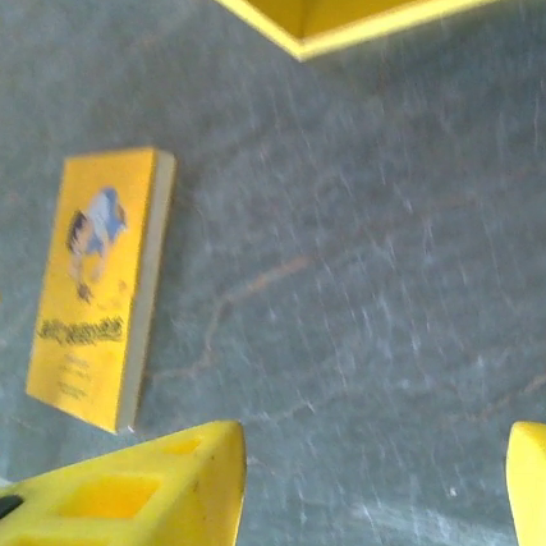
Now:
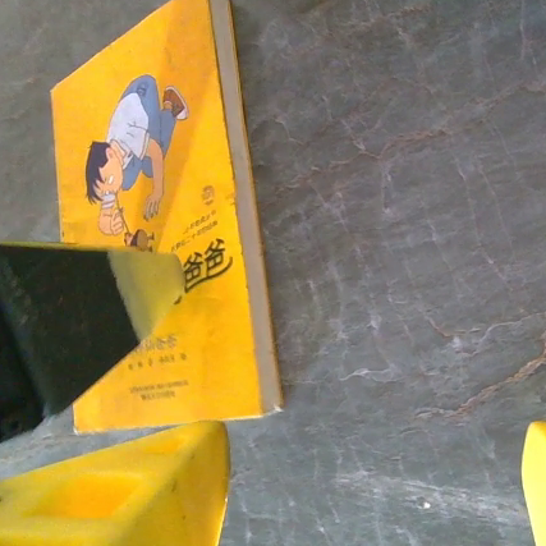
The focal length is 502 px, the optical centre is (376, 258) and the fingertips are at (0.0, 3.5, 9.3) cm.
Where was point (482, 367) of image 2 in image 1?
[499, 382]
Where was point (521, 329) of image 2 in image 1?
[530, 353]
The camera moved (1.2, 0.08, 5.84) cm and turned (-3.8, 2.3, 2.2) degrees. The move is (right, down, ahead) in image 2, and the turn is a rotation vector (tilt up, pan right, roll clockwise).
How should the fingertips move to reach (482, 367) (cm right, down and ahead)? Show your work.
Match in image 1: (499, 382)
Lens distortion: small
Corrected for the turn = (499, 382) rotated by (3.8, -2.3, -2.2) degrees = (480, 342)
Parallax in y = 342 - 367 = -25 px
Pixels from centre = 342 - 258 = 84 px
Depth = (focal length * move down - pixels from centre * move ahead) / parallax = (502 * 0.08 - 84 * 5.84) / (-25) = (40.16 - 490.56) / (-25) = -450.4 / (-25) = 18.0 cm
Right of the camera = (x - centre x) * depth / focal length = (482 - 376) * 18.0 / 502 = 3.8 cm
Down from the camera = (y - centre y) * depth / focal length = (367 - 258) * 18.0 / 502 = 3.9 cm
From the fingertips = (right, down, depth) - fingertips = (3.8, 3.9, 18.0) - (0.0, 3.5, 9.3) = (3.8, 0.4, 8.7) cm
Would closing now pinch that exact spot? no
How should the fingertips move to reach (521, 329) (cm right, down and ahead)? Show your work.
Match in image 1: (530, 353)
Lens distortion: small
Corrected for the turn = (530, 353) rotated by (3.8, -2.3, -2.2) degrees = (510, 313)
Parallax in y = 313 - 329 = -16 px
Pixels from centre = 313 - 258 = 55 px
Depth = (focal length * move down - pixels from centre * move ahead) / parallax = (502 * 0.08 - 55 * 5.84) / (-16) = (40.16 - 321.2) / (-16) = -281.04 / (-16) = 17.6 cm
Right of the camera = (x - centre x) * depth / focal length = (521 - 376) * 17.6 / 502 = 5.1 cm
Down from the camera = (y - centre y) * depth / focal length = (329 - 258) * 17.6 / 502 = 2.5 cm
From the fingertips = (right, down, depth) - fingertips = (5.1, 2.5, 17.6) - (0.0, 3.5, 9.3) = (5.1, -1.0, 8.3) cm
Would closing now pinch that exact spot? no
